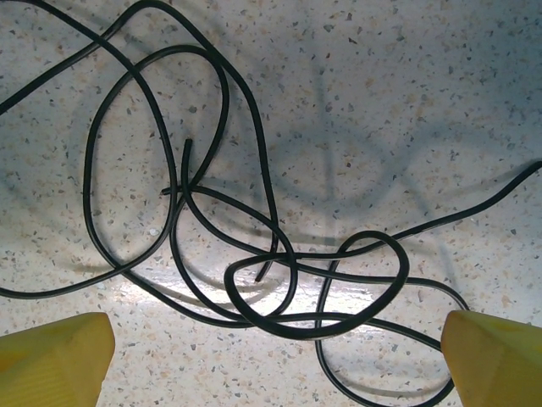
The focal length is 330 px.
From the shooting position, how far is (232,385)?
0.17 metres

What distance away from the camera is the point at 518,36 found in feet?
0.47

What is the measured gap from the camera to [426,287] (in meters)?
0.16

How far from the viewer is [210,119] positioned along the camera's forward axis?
0.15 meters

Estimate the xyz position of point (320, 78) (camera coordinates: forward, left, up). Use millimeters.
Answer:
(149, -22, 58)

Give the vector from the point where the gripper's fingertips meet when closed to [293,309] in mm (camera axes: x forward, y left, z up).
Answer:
(73, -9, -17)

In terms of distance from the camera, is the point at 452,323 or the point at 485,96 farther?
the point at 485,96

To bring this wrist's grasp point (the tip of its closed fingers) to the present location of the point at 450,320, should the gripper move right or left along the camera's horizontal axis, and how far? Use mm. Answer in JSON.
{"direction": "right", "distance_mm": 47}

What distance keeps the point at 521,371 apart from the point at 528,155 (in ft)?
0.40

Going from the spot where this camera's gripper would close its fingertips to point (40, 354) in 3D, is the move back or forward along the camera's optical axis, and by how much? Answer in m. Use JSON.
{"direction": "back", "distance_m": 0.025}

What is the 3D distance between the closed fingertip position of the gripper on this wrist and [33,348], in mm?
57

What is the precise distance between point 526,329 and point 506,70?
0.12m

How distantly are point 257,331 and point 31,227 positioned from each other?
0.414 feet

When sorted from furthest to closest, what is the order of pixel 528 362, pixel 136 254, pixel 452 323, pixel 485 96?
pixel 136 254, pixel 485 96, pixel 452 323, pixel 528 362

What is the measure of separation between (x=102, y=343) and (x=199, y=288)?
7.8 centimetres

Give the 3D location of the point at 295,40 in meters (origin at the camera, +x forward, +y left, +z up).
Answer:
(0.147, -0.010, 0.074)

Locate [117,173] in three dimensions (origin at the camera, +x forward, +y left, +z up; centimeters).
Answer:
(16.0, 7.5, 1.6)

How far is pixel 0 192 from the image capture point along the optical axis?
165 mm

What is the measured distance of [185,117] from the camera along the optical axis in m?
0.15

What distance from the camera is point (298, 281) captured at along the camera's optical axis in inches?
6.45

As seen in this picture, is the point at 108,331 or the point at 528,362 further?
the point at 108,331

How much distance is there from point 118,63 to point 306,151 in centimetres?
9.6

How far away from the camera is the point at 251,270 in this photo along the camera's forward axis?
164 millimetres

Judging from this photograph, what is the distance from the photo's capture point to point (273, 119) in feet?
0.50

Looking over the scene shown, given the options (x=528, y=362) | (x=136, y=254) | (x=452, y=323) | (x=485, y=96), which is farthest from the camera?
(x=136, y=254)

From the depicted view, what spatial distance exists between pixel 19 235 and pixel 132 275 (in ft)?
0.20

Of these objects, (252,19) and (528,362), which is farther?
(252,19)
